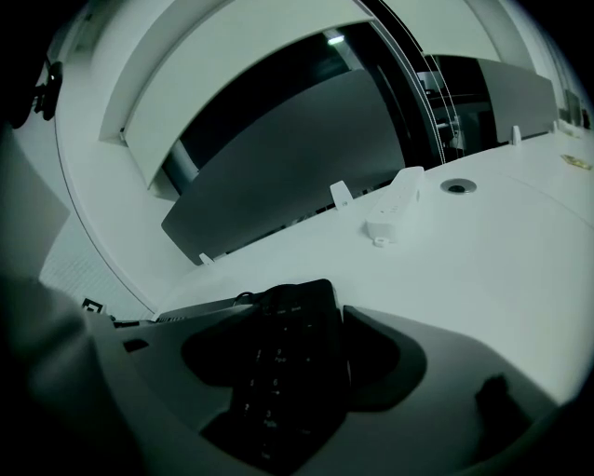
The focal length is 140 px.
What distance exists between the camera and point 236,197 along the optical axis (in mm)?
337

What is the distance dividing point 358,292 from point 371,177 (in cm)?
24.6

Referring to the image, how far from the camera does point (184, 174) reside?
0.86 meters

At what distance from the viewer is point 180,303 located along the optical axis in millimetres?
371

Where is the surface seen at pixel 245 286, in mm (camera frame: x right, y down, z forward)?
(-100, 94, 256)

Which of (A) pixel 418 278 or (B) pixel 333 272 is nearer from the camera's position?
(A) pixel 418 278

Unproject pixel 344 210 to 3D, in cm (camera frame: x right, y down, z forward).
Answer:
(10.3, -6.1, 29.5)

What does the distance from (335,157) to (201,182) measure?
341 millimetres

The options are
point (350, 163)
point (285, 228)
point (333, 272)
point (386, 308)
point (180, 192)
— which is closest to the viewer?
point (386, 308)

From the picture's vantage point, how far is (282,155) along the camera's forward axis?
267 millimetres

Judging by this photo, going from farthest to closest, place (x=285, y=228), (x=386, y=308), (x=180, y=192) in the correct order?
(x=180, y=192) > (x=285, y=228) > (x=386, y=308)

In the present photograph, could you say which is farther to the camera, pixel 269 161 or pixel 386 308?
pixel 269 161

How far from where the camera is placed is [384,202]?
0.598ft

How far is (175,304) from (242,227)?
39.0 centimetres

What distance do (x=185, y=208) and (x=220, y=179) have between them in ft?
0.60

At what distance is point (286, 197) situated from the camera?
1.052 feet

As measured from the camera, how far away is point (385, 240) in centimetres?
16.0

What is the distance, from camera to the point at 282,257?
27.1 centimetres

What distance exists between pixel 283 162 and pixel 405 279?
11.43 inches

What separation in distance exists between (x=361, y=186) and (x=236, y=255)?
396 mm

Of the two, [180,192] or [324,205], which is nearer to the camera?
[324,205]

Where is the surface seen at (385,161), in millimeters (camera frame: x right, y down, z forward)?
(184, -158, 241)

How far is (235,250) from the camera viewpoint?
1.500ft
